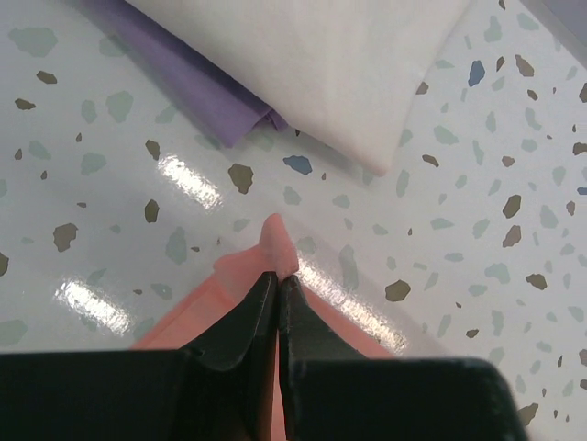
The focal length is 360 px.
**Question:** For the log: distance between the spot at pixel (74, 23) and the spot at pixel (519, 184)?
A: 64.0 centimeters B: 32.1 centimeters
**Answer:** B

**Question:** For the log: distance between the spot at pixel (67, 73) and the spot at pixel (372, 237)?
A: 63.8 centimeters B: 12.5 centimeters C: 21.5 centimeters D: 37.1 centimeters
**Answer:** C

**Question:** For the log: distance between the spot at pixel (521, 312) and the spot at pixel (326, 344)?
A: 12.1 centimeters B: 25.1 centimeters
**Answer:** B

